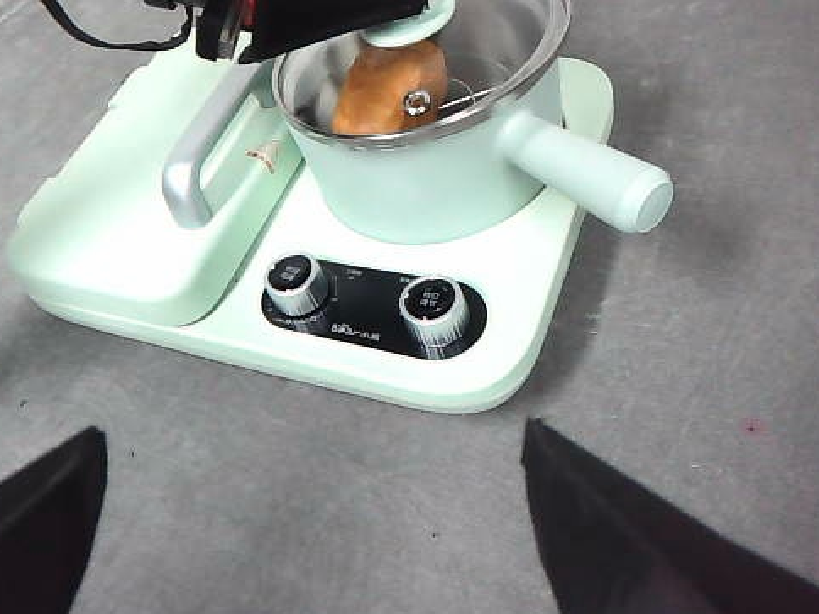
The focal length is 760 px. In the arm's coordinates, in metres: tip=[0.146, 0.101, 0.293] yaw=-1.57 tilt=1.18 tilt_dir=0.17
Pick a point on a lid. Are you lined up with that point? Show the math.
Lid: at (494, 9)
Going straight down, the gripper lands: below the picture
Error right in the picture ≈ 0.055 m
Error up in the picture ≈ 0.329 m
Picture right, in the arm's axes = (cos(yaw), sin(yaw)) = (cos(-1.57), sin(-1.57)) = (0.001, -1.000)
Picture up, in the arm's axes = (-sin(yaw), cos(yaw)) = (1.000, 0.001)
Move = error right × picture right + error up × picture up = 0.055 × (0.001, -1.000) + 0.329 × (1.000, 0.001) = (0.329, -0.055) m
New position = tip + move = (0.146, 0.101) + (0.329, -0.055) = (0.475, 0.046) m
Distance to move = √(0.329² + (-0.055)²) = 0.334 m
Lined up (within 0.02 m)? 0.334 ≥ 0.02, so no
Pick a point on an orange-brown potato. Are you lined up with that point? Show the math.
Orange-brown potato: at (388, 88)
Going straight down, the gripper lands: below the picture
Error right in the picture ≈ -0.008 m
Error up in the picture ≈ 0.284 m
Picture right, in the arm's axes = (cos(yaw), sin(yaw)) = (cos(-1.57), sin(-1.57)) = (0.001, -1.000)
Picture up, in the arm's axes = (-sin(yaw), cos(yaw)) = (1.000, 0.001)
Move = error right × picture right + error up × picture up = -0.008 × (0.001, -1.000) + 0.284 × (1.000, 0.001) = (0.284, 0.008) m
New position = tip + move = (0.146, 0.101) + (0.284, 0.008) = (0.430, 0.109) m
Distance to move = √(0.284² + 0.008²) = 0.284 m
Lined up (within 0.02 m)? 0.284 ≥ 0.02, so no
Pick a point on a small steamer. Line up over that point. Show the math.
Small steamer: at (437, 185)
Going straight down, the gripper lands: below the picture
Error right in the picture ≈ 0.004 m
Error up in the picture ≈ 0.241 m
Picture right, in the arm's axes = (cos(yaw), sin(yaw)) = (cos(-1.57), sin(-1.57)) = (0.001, -1.000)
Picture up, in the arm's axes = (-sin(yaw), cos(yaw)) = (1.000, 0.001)
Move = error right × picture right + error up × picture up = 0.004 × (0.001, -1.000) + 0.241 × (1.000, 0.001) = (0.241, -0.004) m
New position = tip + move = (0.146, 0.101) + (0.241, -0.004) = (0.387, 0.097) m
Distance to move = √(0.241² + (-0.004)²) = 0.241 m
Lined up to begin with (within 0.02 m)? 0.241 ≥ 0.02, so no
